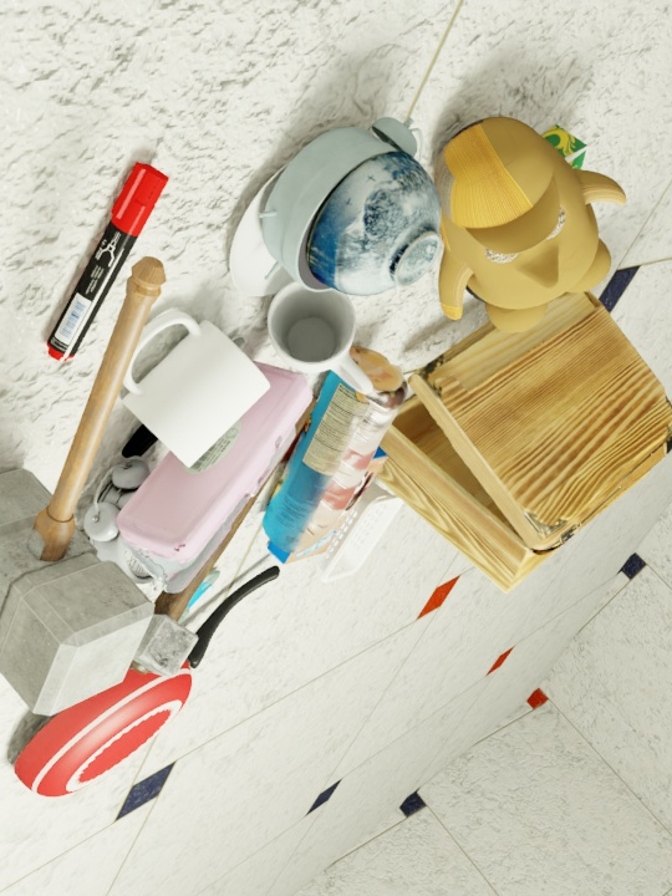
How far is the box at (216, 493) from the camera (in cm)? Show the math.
Edges: (289, 371), (134, 573)
Real size ~ 21.3 cm
Apparent size = sqrt((289 - 134)**2 + (573 - 371)**2) = 255 px
Focal length ~ 1140 px
Distance from the camera = focal length * real size / apparent size = 1140 * 21.3 / 255 = 95.2 cm
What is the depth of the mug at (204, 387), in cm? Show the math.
Edges: (141, 334), (234, 427)
Real size ~ 10.1 cm
Apparent size = sqrt((234 - 141)**2 + (427 - 334)**2) = 132 px
Distance from the camera = focal length * real size / apparent size = 1140 * 10.1 / 132 = 87.2 cm
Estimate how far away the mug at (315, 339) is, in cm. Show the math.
Edges: (274, 295), (376, 393)
Real size ~ 11.8 cm
Apparent size = sqrt((376 - 274)**2 + (393 - 295)**2) = 141 px
Distance from the camera = focal length * real size / apparent size = 1140 * 11.8 / 141 = 95.4 cm
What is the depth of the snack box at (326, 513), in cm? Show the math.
Edges: (380, 449), (292, 562)
Real size ~ 16.1 cm
Apparent size = sqrt((380 - 292)**2 + (562 - 449)**2) = 143 px
Distance from the camera = focal length * real size / apparent size = 1140 * 16.1 / 143 = 128.3 cm
